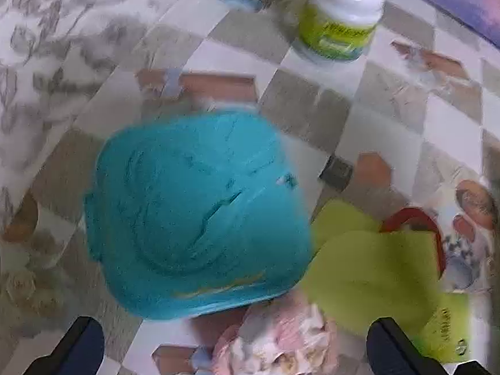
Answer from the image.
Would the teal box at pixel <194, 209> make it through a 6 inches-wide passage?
yes
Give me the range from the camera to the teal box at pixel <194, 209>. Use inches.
From the lens, the teal box at pixel <194, 209> is about 5.1 inches away.
